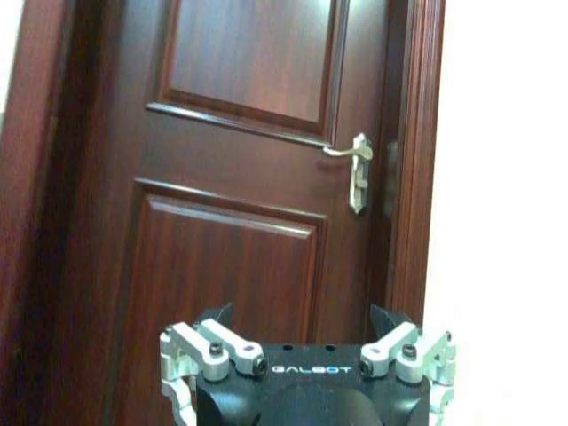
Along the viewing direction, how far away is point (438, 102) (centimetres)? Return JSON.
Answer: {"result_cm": 63.6}
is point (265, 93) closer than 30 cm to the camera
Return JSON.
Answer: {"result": false}
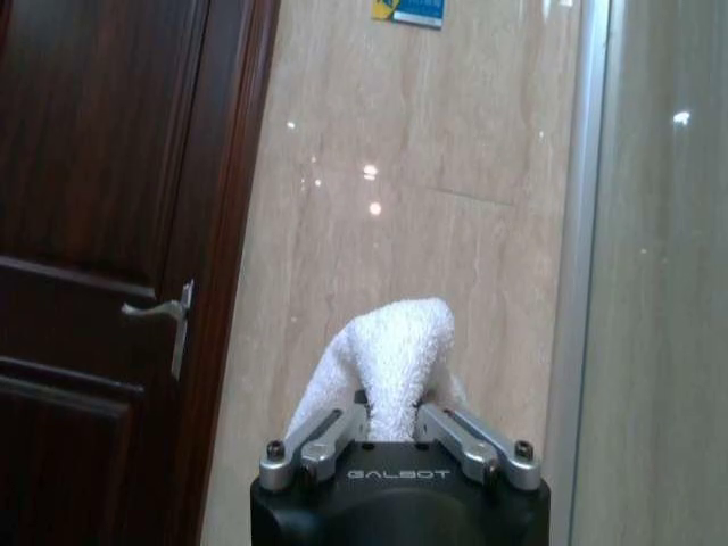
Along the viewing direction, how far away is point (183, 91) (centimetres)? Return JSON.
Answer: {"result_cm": 74.1}
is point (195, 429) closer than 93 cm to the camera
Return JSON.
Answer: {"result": true}
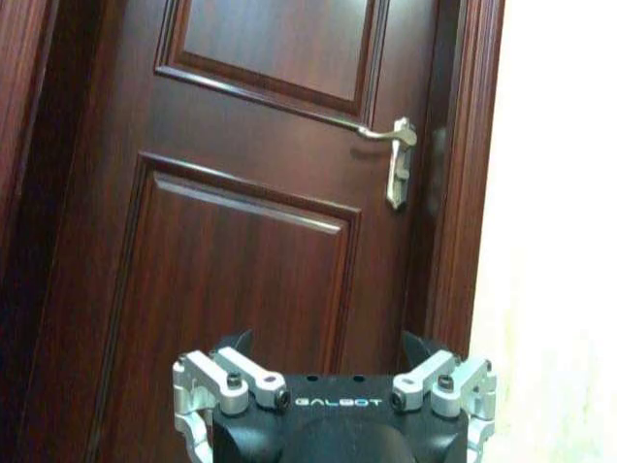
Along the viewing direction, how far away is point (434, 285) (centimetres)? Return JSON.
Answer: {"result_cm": 55.7}
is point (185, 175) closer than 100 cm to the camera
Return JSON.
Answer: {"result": true}
